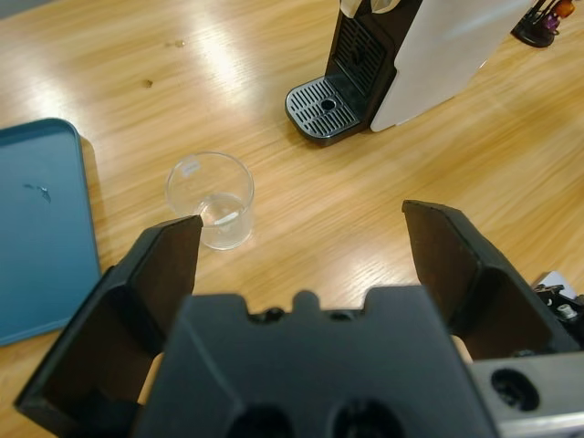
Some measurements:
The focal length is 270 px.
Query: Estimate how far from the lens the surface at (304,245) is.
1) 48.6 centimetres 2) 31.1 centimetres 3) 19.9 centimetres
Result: 2)
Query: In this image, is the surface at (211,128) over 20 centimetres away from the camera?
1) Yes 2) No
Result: 1)
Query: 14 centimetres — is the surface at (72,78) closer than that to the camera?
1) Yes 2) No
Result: 2)
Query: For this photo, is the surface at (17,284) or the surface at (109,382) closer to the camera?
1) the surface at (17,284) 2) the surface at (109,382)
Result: 2)
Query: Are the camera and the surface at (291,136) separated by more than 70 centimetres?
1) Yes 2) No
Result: 2)
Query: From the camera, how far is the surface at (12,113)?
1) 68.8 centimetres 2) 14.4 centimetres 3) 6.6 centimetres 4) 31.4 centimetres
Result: 4)
